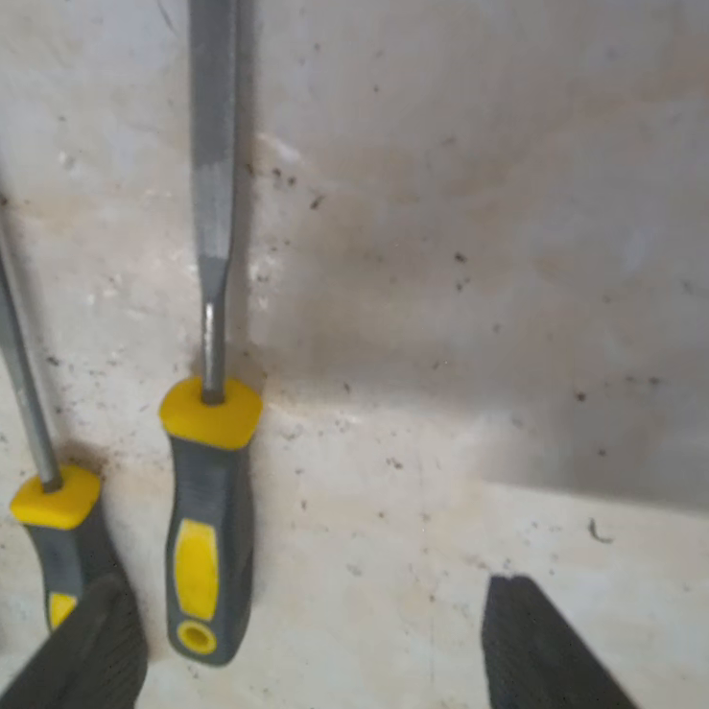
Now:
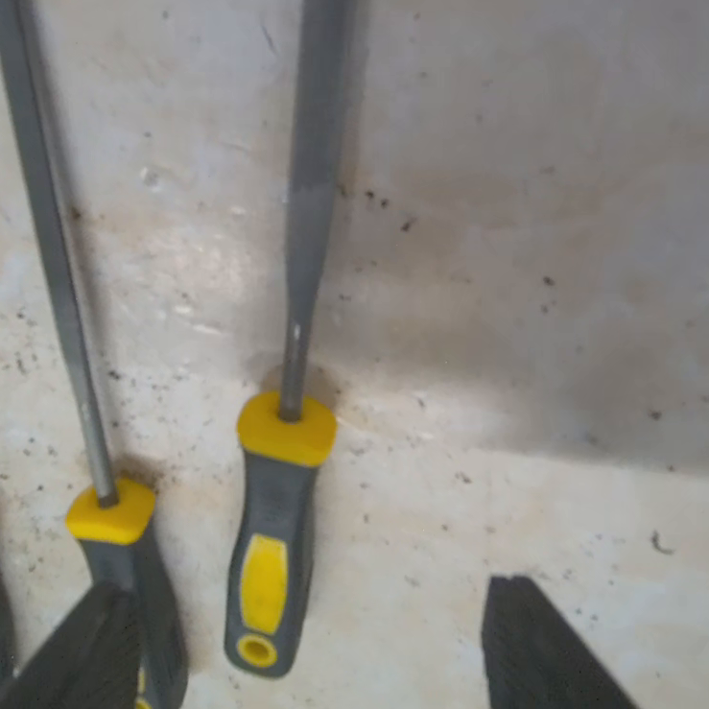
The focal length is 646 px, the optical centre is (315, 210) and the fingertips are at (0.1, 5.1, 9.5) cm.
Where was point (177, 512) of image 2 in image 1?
[124, 499]
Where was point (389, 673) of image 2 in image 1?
[341, 664]
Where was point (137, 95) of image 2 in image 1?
[48, 78]
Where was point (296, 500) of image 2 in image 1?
[223, 484]
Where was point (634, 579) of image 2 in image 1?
[575, 570]
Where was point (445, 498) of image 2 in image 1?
[379, 484]
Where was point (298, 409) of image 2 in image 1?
[221, 392]
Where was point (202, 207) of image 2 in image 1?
[119, 190]
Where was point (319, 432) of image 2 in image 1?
[242, 416]
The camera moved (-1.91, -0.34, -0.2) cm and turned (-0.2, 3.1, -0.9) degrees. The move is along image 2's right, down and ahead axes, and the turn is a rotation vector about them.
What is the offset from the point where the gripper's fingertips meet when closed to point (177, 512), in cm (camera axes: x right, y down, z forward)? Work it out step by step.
Match in image 1: (124, 499)
Lens distortion: small
Corrected for the turn = (124, 499) rotated by (0.2, -3.1, 0.9) degrees = (81, 498)
Shift in x = 81 - 177 = -96 px
Pixels from centre = 81 - 315 = -234 px
Depth = (focal length * move right - pixels from centre * move ahead) / shift = (646 * (-1.91) - (-234) * (-0.2)) / (-96) = (-1233.86 - 46.8) / (-96) = -1280.66 / (-96) = 13.3 cm
Right of the camera ~ -2.8 cm
Down from the camera ~ 5.8 cm
Offset = (right, down, depth) - fingertips = (-2.8, 5.8, 13.3) - (0.1, 5.1, 9.5) = (-2.9, 0.7, 3.8) cm
Would the fingertips close on that exact spot? no
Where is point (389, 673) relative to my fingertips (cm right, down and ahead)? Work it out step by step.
Match in image 1: (341, 664)
Lens distortion: small
Corrected for the turn = (341, 664) rotated by (0.2, -3.1, 0.9) degrees = (299, 661)
Shift in x = 299 - 389 = -90 px
Pixels from centre = 299 - 315 = -16 px
Depth = (focal length * move right - pixels from centre * move ahead) / shift = (646 * (-1.91) - (-16) * (-0.2)) / (-90) = (-1233.86 - 3.2) / (-90) = -1237.06 / (-90) = 13.7 cm
Right of the camera ~ 1.6 cm
Down from the camera ~ 9.1 cm
Offset = (right, down, depth) - fingertips = (1.6, 9.1, 13.7) - (0.1, 5.1, 9.5) = (1.5, 4.0, 4.2) cm
Would the fingertips close on that exact spot? no
